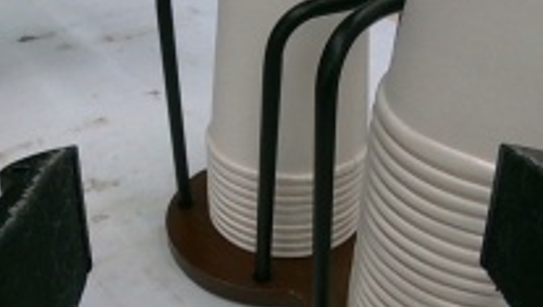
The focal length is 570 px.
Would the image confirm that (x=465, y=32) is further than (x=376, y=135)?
No

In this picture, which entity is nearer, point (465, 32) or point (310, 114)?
point (465, 32)

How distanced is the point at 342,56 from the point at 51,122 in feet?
0.899

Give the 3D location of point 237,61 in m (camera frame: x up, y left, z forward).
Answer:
(0.034, 0.013, 0.221)

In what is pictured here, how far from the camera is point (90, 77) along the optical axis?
0.440 metres

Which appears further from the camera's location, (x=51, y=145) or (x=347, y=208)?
(x=51, y=145)

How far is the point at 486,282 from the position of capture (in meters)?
0.155

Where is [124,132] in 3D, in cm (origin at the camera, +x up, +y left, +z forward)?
(1.3, 9.6, 36.9)

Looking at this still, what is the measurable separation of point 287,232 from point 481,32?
0.448ft

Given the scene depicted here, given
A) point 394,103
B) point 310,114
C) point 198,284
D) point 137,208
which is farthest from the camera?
point 137,208

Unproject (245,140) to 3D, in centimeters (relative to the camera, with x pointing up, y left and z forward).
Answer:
(0.5, 1.1, 23.2)

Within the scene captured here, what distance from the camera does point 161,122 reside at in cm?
38.1

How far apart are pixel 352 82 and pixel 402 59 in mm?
75

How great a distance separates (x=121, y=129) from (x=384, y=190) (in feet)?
0.796

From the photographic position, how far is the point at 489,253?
0.371 ft

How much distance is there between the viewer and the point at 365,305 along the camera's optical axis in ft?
0.631

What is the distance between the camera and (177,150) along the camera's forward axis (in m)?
0.268

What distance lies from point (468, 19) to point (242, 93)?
0.106 m

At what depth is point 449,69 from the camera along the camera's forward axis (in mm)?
141

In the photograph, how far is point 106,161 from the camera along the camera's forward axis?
34.1cm

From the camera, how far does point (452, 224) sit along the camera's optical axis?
151 mm

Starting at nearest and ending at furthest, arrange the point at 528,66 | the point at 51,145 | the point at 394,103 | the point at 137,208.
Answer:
the point at 528,66
the point at 394,103
the point at 137,208
the point at 51,145

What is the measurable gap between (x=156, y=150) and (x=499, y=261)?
0.885ft
